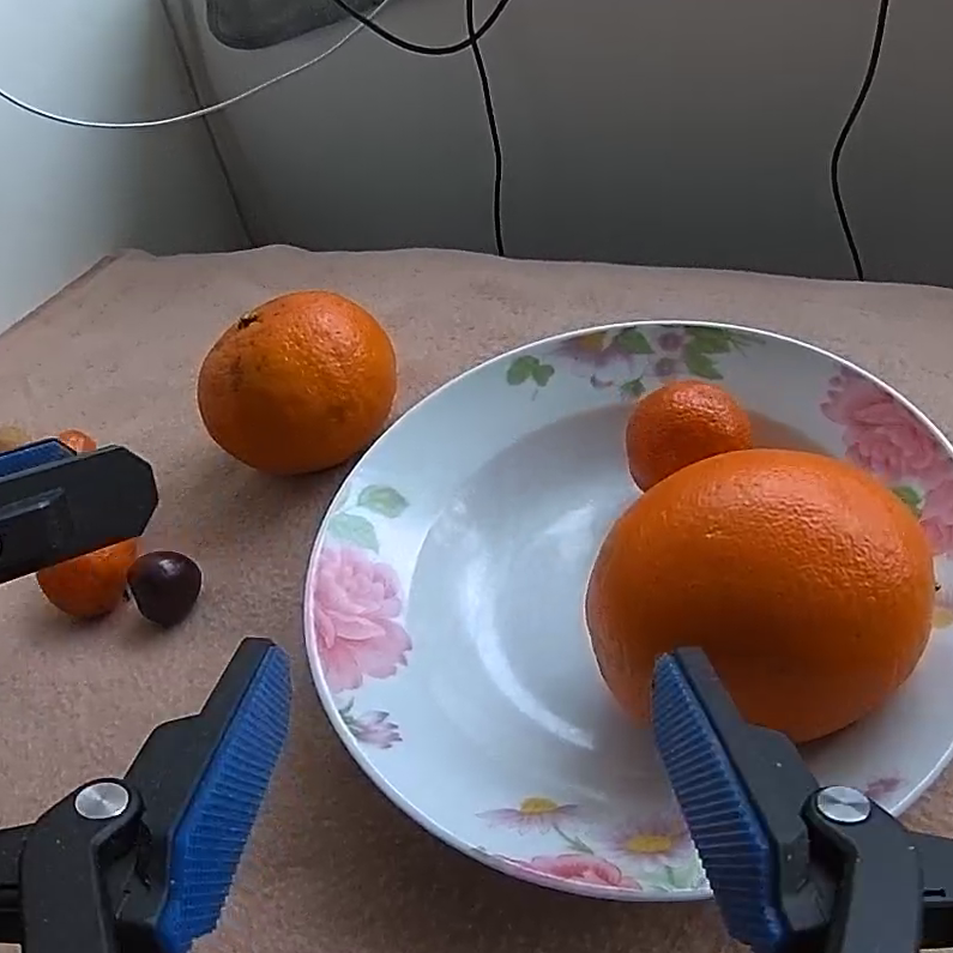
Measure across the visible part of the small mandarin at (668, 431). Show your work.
Physical span ~ 3.4 cm
Endpoints: (625, 450), (738, 403)
Span in the image = sqrt((738 - 625)**2 + (450 - 403)**2) = 122 px
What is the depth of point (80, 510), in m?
0.13
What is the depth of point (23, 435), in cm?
31.9
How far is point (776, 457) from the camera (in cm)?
14.3
